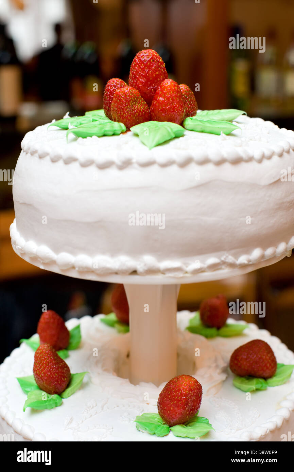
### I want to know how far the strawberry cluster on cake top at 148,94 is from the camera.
27.0 in

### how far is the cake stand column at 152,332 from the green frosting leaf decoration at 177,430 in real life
4.4 in

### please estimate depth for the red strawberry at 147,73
26.8 in

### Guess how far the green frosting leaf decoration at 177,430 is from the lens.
26.3 in

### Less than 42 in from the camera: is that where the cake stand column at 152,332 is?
Yes

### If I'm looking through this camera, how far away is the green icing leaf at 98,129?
26.1 in

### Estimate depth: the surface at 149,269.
24.6 in

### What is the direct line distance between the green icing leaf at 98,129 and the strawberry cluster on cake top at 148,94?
2.2 in

